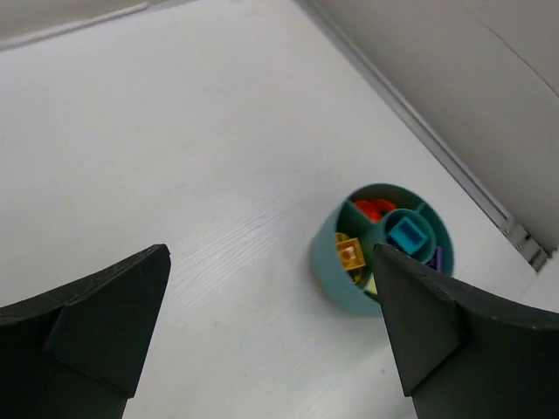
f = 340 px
Operator: Where along the depth axis is the point at (480, 66), counting from the camera?
[1] 116 millimetres
[2] 529 millimetres
[3] 1130 millimetres
[4] 248 millimetres
Robot: 2
Operator: I'd like to know how much farther the point at (152, 12) is than the point at (153, 139) from where the camera is.
[1] 93 millimetres
[2] 141 millimetres
[3] 215 millimetres
Robot: 1
Operator: The point at (134, 183) vs the point at (114, 345), which is nearer the lens?
[1] the point at (114, 345)
[2] the point at (134, 183)
Robot: 1
